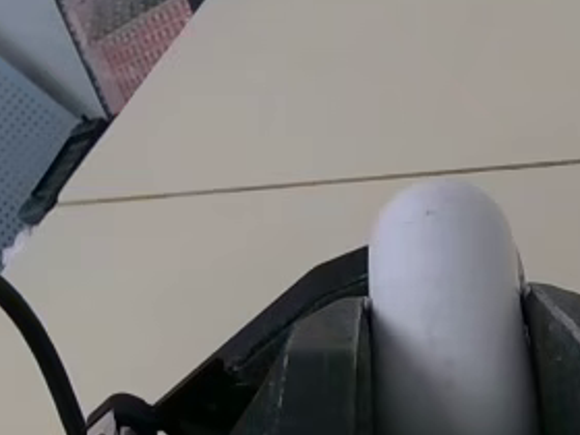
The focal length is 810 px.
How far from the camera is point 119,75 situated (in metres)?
1.169

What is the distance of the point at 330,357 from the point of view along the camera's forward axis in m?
0.076

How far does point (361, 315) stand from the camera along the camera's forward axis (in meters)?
0.086

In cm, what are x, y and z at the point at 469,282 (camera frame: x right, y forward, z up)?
(2.0, 8.8, -0.7)

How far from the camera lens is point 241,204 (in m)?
0.492

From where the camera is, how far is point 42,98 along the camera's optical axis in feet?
4.862

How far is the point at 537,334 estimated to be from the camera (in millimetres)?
87

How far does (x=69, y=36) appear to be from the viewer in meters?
1.209

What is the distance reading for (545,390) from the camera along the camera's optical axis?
8.3 cm

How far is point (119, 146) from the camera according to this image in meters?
0.752
